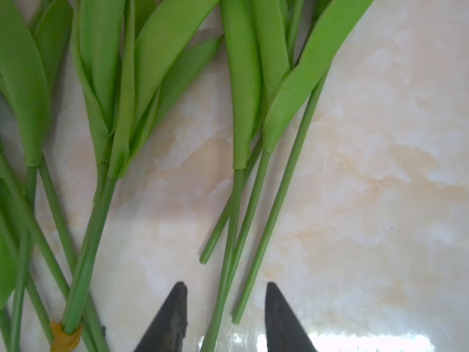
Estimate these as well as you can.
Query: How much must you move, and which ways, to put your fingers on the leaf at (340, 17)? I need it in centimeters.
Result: right by 5.4cm, up by 9.5cm, forward by 5.9cm
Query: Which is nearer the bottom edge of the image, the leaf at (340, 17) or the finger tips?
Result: the finger tips
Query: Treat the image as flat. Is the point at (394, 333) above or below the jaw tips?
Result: below
